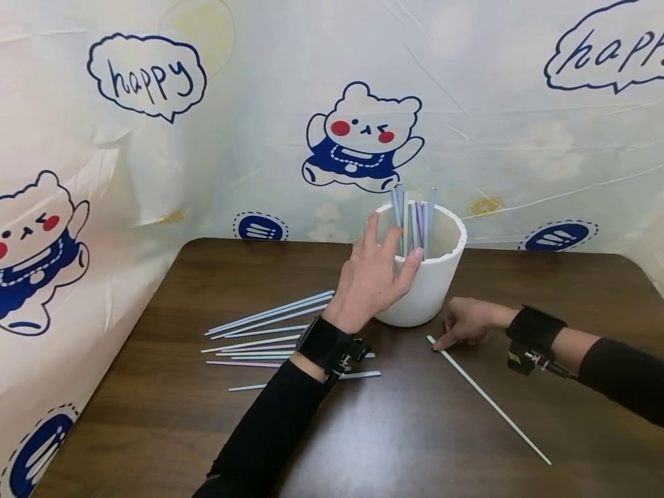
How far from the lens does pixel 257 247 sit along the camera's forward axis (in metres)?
0.780

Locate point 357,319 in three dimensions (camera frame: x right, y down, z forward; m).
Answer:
(0.031, 0.097, 0.399)

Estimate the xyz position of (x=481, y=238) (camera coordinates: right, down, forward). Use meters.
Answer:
(0.316, -0.025, 0.670)

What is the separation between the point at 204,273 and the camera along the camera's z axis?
730mm

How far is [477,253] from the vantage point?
749mm

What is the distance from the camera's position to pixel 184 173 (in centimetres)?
56.9

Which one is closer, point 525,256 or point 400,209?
point 400,209

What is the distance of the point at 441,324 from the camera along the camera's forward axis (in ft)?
1.909

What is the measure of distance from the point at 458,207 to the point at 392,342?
12.34 inches

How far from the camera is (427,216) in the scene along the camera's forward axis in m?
0.522

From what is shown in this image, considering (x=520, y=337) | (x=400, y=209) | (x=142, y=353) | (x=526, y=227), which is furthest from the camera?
(x=526, y=227)

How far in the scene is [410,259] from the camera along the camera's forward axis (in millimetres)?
425

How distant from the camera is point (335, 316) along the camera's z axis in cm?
40.1

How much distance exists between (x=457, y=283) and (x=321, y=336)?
36.5 centimetres

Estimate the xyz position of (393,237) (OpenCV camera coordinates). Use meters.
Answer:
(0.084, -0.017, 0.441)

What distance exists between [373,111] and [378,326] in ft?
1.340

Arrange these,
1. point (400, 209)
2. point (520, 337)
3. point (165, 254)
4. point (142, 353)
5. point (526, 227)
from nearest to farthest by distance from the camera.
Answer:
point (520, 337) < point (400, 209) < point (142, 353) < point (526, 227) < point (165, 254)

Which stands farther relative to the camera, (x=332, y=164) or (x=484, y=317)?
(x=332, y=164)

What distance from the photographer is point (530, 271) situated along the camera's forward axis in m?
0.666

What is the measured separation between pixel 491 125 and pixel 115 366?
0.745m

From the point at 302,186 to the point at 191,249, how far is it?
1.127 feet

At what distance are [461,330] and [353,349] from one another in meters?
0.203

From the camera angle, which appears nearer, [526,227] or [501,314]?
[501,314]
